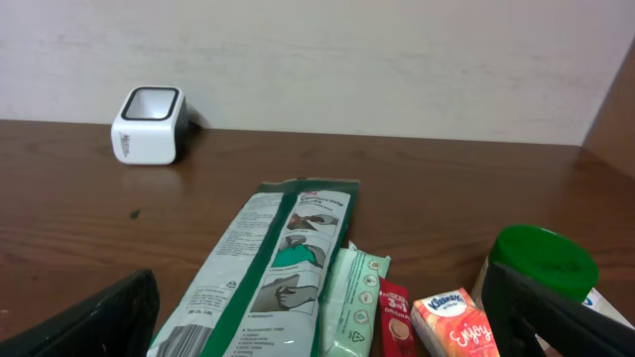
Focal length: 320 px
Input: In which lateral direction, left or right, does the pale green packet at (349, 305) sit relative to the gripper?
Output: right
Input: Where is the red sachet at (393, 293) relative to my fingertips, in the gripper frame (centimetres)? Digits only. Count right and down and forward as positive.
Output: [7.0, 14.3, 14.8]
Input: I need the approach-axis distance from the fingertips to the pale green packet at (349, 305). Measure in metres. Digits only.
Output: 0.126
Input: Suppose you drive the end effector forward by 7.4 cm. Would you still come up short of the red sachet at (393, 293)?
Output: Yes
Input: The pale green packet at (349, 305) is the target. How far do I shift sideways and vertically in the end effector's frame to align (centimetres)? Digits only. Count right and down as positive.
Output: [2.8, 13.6]
